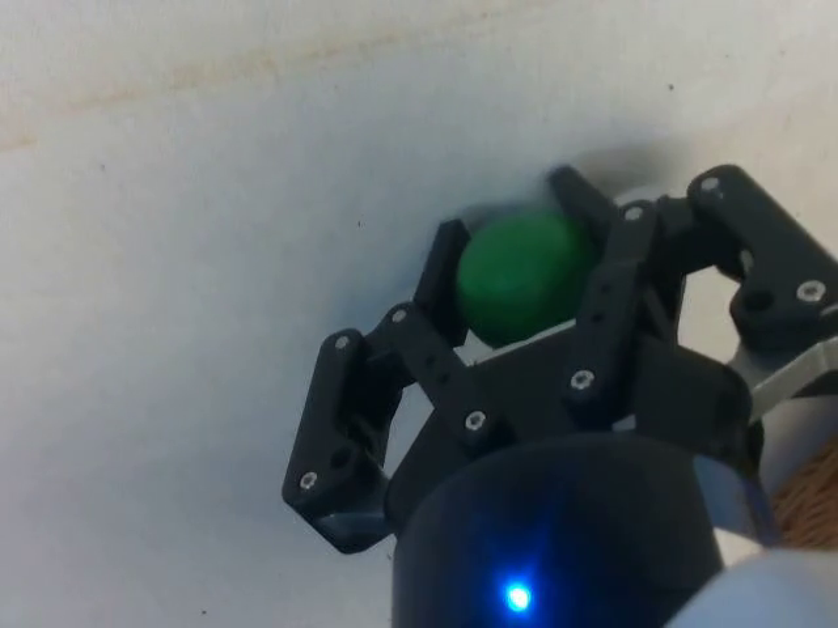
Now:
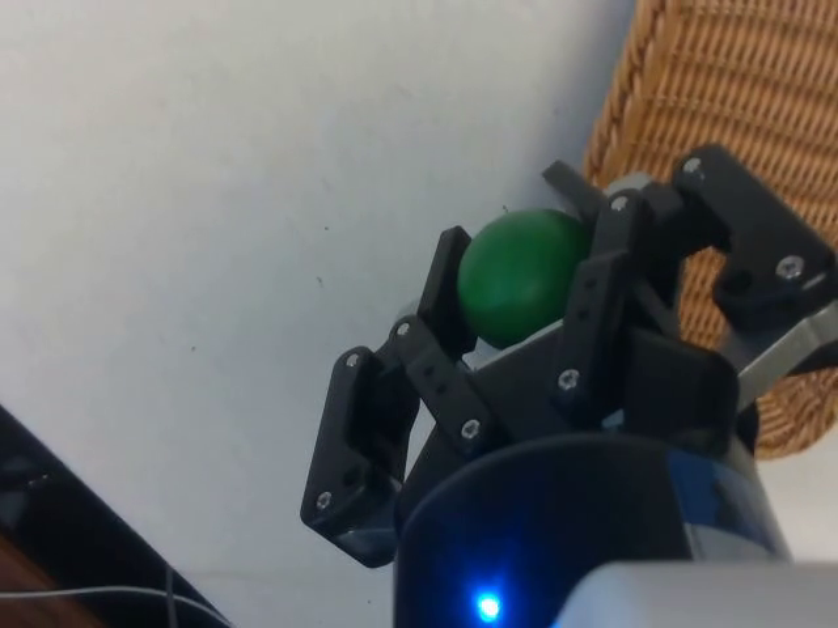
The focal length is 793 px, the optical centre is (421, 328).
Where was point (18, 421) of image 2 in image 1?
out of view
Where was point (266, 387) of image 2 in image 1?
out of view
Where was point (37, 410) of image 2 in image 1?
out of view
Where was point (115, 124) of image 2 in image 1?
[138, 393]
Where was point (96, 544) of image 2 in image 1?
out of view
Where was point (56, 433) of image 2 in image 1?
out of view
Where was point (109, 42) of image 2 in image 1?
[145, 305]
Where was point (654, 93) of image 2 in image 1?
out of view
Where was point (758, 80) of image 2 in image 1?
out of view
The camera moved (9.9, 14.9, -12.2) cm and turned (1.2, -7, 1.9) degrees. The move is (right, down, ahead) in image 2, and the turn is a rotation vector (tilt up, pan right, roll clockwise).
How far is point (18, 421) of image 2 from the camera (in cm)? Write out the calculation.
Match in image 1: out of view, so can't triangulate
Depth ≈ 63.1 cm
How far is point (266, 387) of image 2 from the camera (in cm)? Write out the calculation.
Match in image 1: out of view, so can't triangulate
Depth ≈ 57.6 cm
